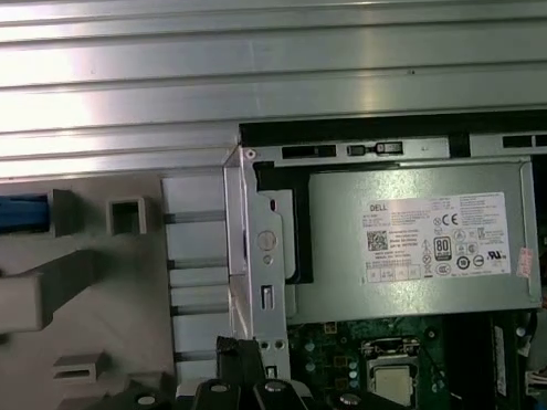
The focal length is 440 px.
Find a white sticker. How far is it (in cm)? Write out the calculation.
Location: (444, 235)
Edges: (363, 242), (507, 233)
Apparent size = √((507 - 363)² + (242 - 233)²) = 144 px
True size ≈ 7.6 cm
Depth = focal length · true size / apparent size = 440 · 7.6 / 144 = 23.2 cm
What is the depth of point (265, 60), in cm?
38.6
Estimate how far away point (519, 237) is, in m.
0.23
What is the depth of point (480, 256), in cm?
22.4
